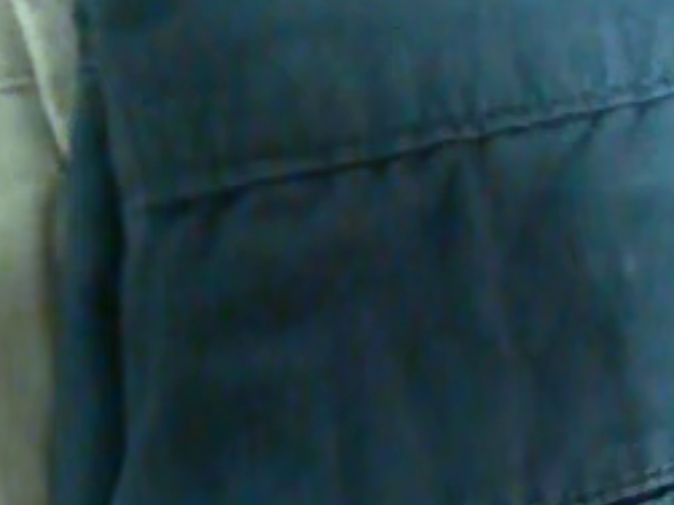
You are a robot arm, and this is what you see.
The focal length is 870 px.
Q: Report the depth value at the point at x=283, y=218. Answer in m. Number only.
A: 0.114
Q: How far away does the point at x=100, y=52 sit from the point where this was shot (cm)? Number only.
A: 11.2
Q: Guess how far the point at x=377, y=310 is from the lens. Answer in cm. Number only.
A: 11.7
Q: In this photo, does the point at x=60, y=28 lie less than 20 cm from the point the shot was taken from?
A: Yes
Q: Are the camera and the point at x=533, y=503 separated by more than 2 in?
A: Yes
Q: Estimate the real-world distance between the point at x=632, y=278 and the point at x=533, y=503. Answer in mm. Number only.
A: 36
